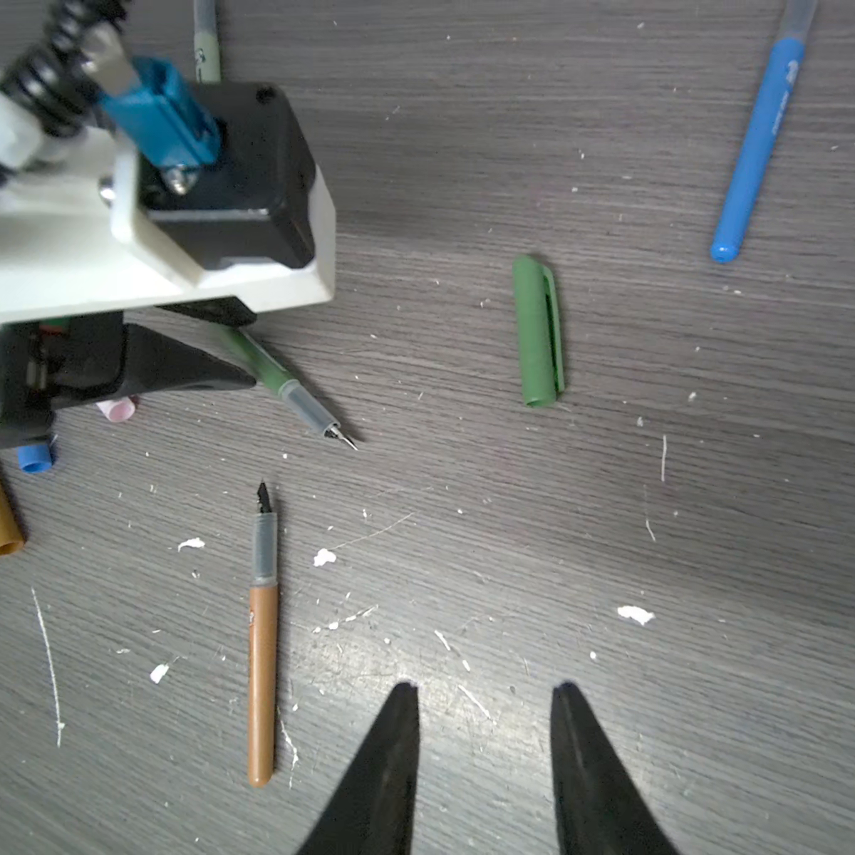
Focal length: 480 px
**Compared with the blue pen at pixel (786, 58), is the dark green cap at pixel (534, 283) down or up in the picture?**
down

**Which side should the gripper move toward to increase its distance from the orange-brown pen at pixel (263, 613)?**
right

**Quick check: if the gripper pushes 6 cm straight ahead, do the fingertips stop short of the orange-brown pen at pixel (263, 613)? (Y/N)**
Y

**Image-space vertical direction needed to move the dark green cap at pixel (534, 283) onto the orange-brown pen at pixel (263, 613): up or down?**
down

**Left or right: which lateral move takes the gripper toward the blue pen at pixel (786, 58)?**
right

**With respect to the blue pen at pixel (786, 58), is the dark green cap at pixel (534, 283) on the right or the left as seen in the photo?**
left

